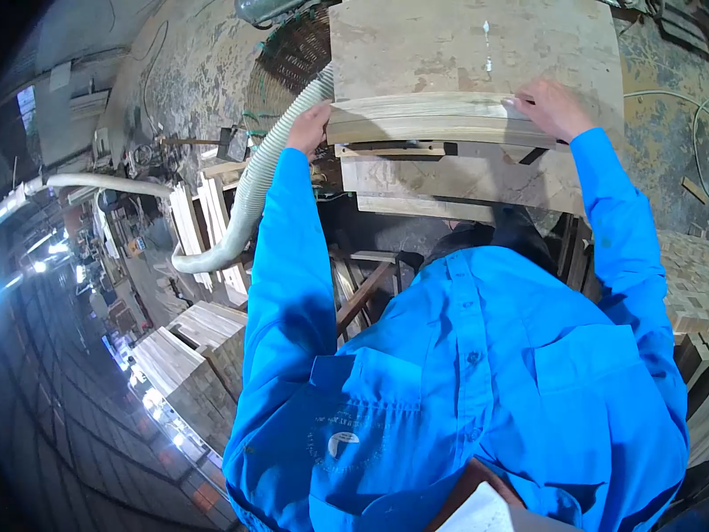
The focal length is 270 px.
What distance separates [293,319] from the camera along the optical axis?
320mm

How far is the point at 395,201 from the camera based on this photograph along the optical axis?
2.002 ft

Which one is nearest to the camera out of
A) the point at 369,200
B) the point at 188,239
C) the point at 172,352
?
the point at 369,200

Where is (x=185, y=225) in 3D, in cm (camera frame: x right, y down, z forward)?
(-126.3, -30.1, 173.1)

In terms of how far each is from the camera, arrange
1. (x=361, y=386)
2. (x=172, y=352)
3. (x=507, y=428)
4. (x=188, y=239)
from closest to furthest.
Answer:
(x=507, y=428) → (x=361, y=386) → (x=172, y=352) → (x=188, y=239)

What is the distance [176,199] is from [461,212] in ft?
6.71

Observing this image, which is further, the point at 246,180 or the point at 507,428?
the point at 246,180

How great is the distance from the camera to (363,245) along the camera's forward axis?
66.65 inches

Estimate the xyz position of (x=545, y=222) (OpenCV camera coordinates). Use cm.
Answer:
(95.4, -22.1, 111.7)

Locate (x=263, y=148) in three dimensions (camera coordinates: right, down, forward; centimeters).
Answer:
(-30.9, -38.9, 81.8)

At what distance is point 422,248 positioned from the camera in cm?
154.9

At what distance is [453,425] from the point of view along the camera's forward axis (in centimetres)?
18.0

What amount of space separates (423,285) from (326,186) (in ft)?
2.33

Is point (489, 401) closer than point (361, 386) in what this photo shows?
Yes

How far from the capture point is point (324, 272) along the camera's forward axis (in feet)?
1.34

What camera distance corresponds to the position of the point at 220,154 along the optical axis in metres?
2.02

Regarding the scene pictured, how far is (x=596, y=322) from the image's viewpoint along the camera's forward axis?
0.604 ft

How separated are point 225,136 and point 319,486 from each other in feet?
7.80

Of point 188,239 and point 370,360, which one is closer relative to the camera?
point 370,360

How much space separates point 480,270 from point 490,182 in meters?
0.21

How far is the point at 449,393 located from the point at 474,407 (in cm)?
3.1

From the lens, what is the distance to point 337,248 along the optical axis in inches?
71.79

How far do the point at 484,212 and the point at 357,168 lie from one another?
298 mm
